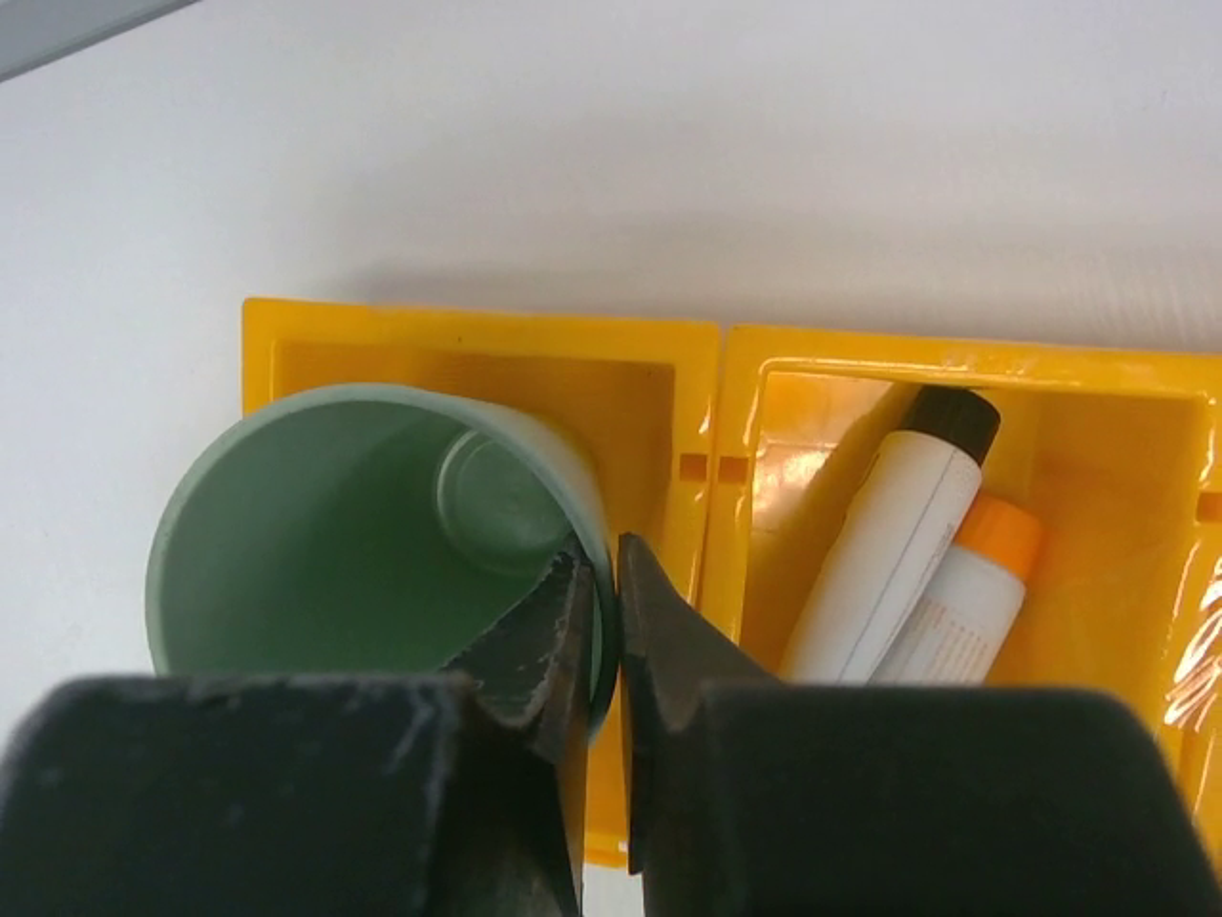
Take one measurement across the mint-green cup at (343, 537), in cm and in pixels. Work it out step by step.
Real span ~ 8.1 cm
Edges: (165, 513), (611, 573)
Span in the image = sqrt((611 - 165)**2 + (573 - 513)**2) = 450 px
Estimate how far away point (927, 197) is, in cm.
23.9
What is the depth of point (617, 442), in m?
0.25
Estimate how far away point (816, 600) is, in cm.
21.2
